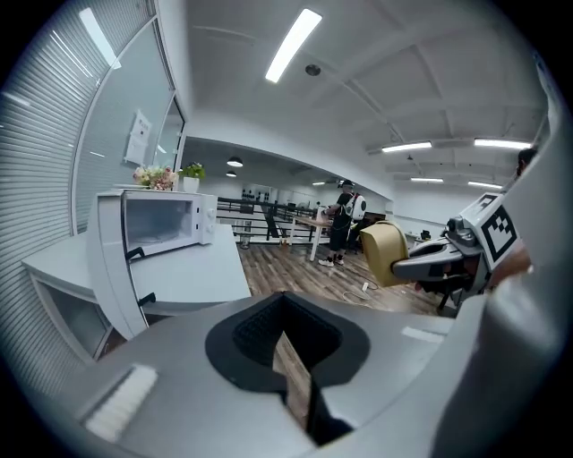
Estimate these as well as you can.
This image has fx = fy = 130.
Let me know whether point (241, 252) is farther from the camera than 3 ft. Yes.
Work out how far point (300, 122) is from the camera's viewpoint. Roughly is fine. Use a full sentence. From the lens, point (300, 122) is about 9 ft away.
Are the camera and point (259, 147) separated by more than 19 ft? No.
